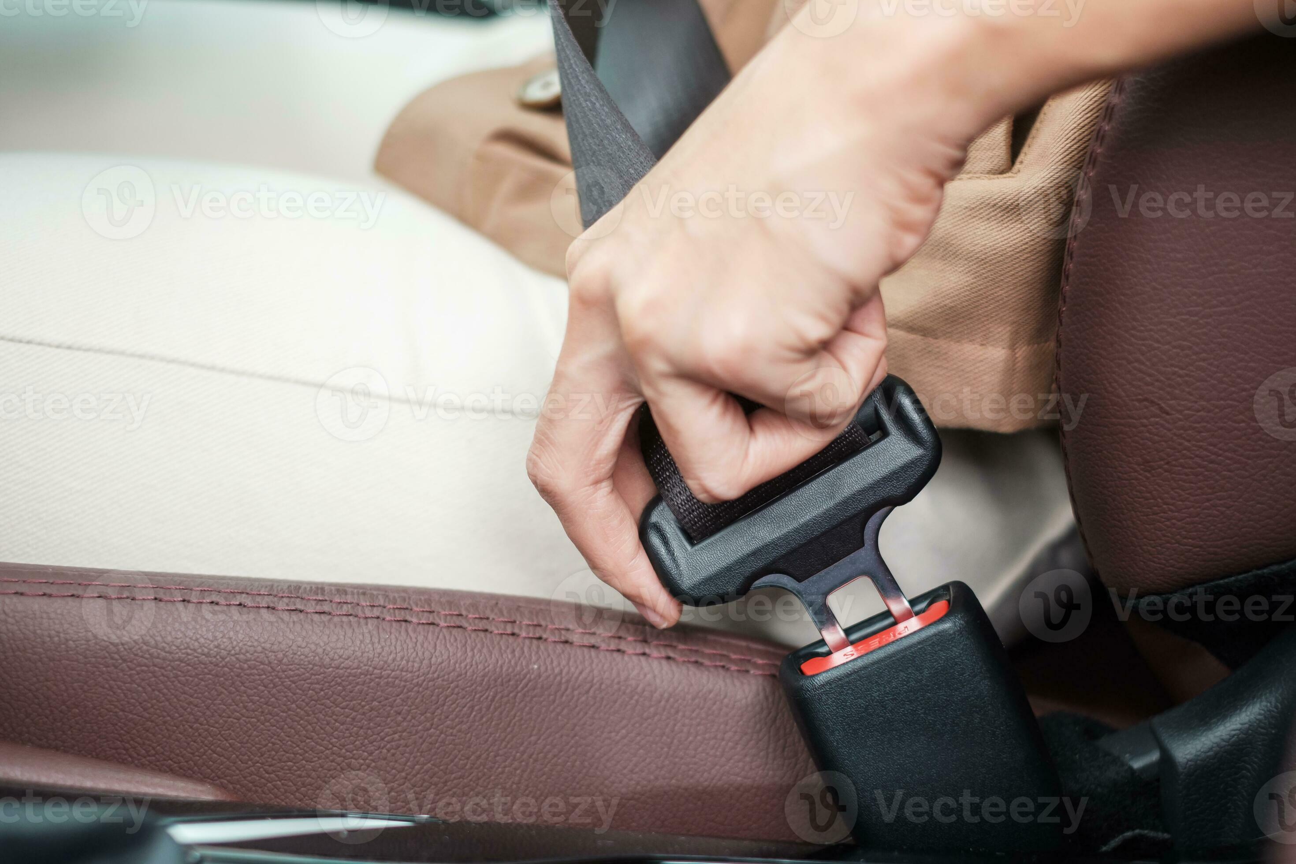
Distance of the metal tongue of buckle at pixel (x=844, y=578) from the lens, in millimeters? 241 millimeters
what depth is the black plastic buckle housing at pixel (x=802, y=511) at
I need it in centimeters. 23.4 centimeters
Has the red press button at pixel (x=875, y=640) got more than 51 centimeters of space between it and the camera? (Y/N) N
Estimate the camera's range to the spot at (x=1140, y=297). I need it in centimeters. 21.8 centimeters
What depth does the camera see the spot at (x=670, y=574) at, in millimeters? 237 millimeters
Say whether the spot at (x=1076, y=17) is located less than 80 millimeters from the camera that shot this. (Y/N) N
